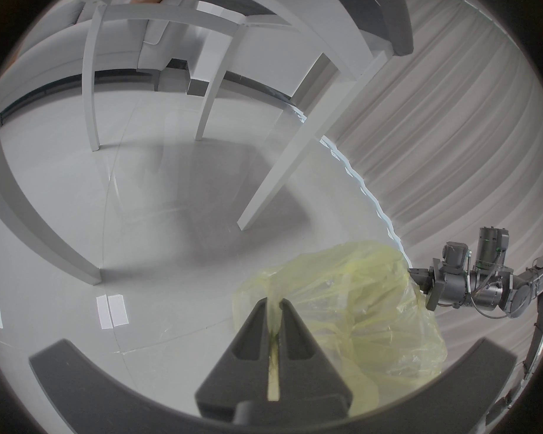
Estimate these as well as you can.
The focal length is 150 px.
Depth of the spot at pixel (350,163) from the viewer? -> around 1248 mm
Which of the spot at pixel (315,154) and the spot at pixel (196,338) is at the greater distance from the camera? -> the spot at pixel (315,154)
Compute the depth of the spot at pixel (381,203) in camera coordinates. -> around 1099 mm
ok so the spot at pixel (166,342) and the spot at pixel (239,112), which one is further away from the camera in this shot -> the spot at pixel (239,112)
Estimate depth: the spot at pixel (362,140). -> around 1144 mm
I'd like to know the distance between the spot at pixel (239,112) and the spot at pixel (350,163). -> around 1019 mm
